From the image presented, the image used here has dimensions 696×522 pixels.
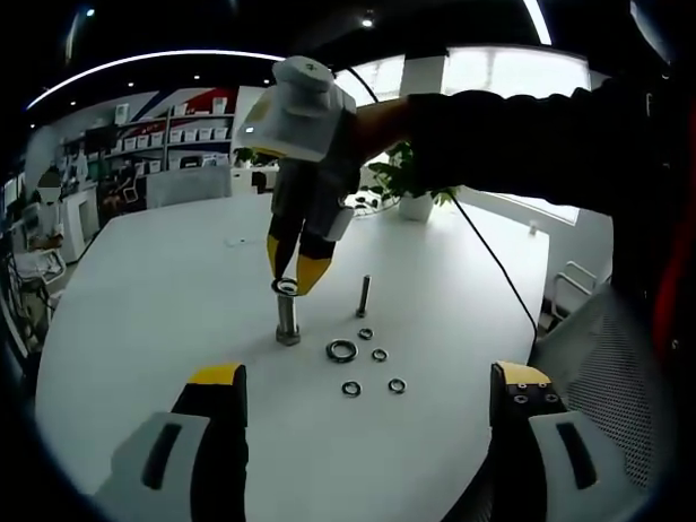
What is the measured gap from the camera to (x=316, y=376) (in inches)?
8.76

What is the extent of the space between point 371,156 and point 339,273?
0.892ft

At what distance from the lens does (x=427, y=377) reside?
231 millimetres

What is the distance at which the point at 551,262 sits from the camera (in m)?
1.604

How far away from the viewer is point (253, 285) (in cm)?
36.3

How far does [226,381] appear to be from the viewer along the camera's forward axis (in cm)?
8.3

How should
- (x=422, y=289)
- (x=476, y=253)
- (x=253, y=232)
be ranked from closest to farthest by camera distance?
(x=422, y=289), (x=253, y=232), (x=476, y=253)

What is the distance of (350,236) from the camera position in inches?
25.26

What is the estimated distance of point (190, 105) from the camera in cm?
298.3

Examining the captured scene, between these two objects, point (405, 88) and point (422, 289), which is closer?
point (422, 289)

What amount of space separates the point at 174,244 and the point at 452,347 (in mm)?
604

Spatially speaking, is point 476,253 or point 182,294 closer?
point 182,294

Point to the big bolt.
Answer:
(288, 324)

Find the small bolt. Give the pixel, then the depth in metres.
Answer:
(364,296), 0.318 metres

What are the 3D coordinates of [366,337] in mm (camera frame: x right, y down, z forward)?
(23, 95, 286)

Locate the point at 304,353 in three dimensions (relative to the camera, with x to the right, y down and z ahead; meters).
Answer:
(-0.050, 0.103, 0.251)

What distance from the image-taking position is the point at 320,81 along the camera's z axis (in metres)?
0.114

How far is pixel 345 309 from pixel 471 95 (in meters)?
0.312

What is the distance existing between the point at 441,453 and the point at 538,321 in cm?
34.6
